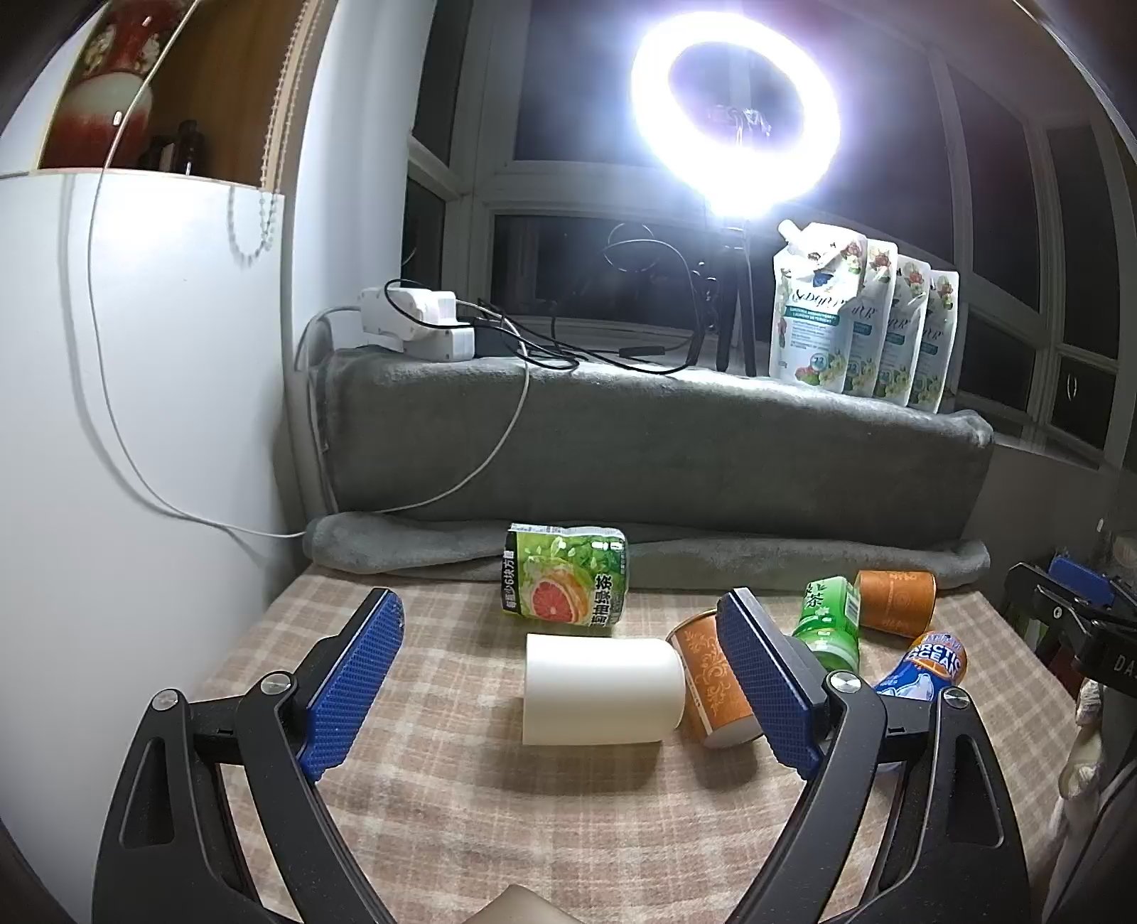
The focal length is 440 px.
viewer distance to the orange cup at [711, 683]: 24.7 cm
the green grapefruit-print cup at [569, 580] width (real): 9.8 cm
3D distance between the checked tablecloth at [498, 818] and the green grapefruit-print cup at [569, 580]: 18.3 cm
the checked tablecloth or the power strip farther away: the power strip
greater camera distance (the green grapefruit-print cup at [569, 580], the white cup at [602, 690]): the green grapefruit-print cup
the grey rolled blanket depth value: 41.3 cm
